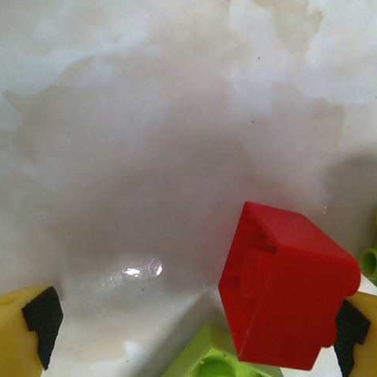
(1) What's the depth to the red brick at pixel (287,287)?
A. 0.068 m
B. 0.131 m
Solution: A
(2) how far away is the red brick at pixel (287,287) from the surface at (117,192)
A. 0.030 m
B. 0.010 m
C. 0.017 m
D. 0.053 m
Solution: D
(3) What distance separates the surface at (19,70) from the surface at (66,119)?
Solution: 0.017 m
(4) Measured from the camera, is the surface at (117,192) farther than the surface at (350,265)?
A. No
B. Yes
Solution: B
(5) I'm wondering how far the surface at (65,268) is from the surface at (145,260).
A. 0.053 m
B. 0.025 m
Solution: B
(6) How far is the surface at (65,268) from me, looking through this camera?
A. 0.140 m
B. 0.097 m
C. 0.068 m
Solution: B
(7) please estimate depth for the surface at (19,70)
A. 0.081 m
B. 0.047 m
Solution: A
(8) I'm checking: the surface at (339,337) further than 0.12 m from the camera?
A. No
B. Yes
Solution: A
